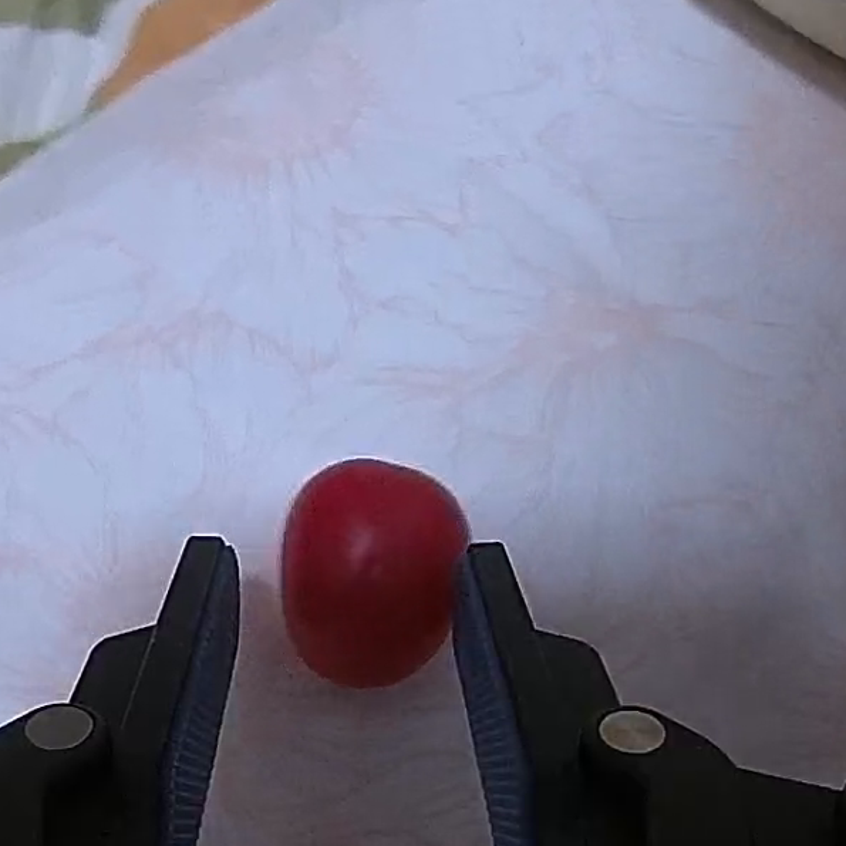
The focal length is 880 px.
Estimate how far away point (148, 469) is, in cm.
15.4
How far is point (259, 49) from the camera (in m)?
0.222
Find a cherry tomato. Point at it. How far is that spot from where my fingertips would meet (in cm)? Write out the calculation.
Where the fingertips would meet: pixel (348, 572), depth ~ 13.1 cm
Cherry tomato: pixel (373, 536), depth ~ 12.0 cm
Forward = object depth - fingertip depth = 12.0 - 13.1 = -1.1 cm
Right of the fingertips ~ 0.3 cm
Down from the fingertips ~ -0.8 cm
Total distance = sqrt(forward**2 + right**2 + down**2) = sqrt((-1.1)**2 + 0.3**2 + (-0.8)**2) = 1.4 cm
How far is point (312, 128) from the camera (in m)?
0.192
